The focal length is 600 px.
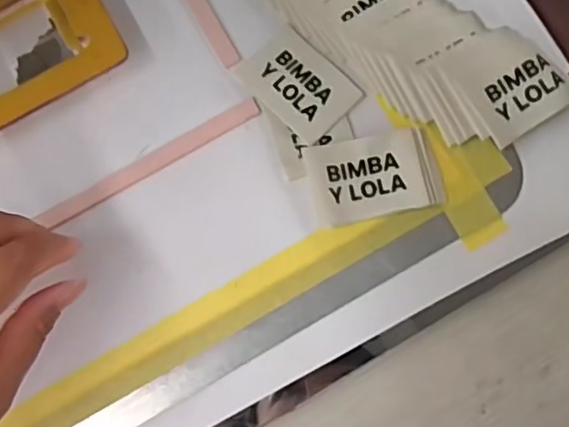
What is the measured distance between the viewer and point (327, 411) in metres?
0.319

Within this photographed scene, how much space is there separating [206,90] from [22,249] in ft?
0.431

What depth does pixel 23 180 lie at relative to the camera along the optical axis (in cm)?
31.9

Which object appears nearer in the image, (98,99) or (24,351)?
(24,351)

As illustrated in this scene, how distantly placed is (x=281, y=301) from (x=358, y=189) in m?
0.070

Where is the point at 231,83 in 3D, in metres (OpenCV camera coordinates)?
(-0.029, -0.070, 0.328)

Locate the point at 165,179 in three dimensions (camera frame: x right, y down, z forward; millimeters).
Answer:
(-63, -18, 323)

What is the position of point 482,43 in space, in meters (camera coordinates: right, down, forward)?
(0.103, -0.088, 0.315)

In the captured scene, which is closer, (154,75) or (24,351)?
(24,351)

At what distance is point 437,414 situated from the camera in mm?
318

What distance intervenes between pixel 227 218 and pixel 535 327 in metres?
0.173

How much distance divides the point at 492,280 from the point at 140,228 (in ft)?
0.608

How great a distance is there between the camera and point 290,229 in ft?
1.030

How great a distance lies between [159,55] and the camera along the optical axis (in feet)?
1.084

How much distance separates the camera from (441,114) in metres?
0.314

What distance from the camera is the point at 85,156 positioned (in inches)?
12.64

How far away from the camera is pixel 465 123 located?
0.312 meters

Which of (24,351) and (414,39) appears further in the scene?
(414,39)

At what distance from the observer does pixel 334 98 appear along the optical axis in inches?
12.68

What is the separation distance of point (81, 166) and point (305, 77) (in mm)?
128

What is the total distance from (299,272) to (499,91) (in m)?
0.138
